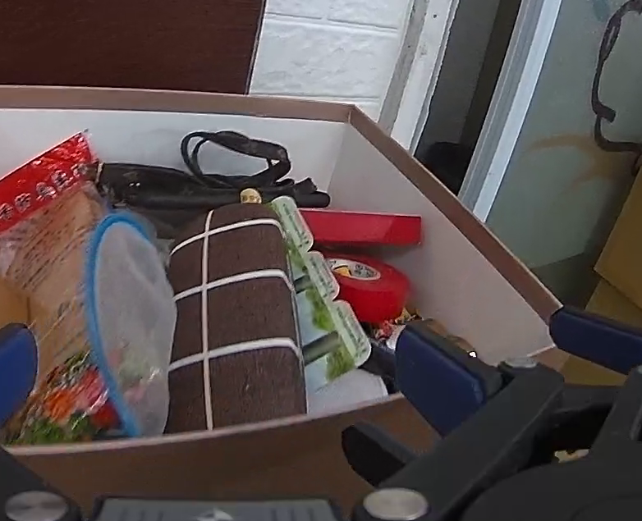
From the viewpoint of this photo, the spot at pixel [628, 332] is 8 in away.
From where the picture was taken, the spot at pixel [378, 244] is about 15 in away.
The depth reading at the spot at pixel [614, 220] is 45 in.
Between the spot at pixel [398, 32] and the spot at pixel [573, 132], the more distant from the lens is the spot at pixel [573, 132].
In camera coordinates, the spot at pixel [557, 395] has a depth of 4 in.
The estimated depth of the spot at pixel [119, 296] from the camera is 8 in.
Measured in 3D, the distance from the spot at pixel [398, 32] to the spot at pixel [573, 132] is 16 in.
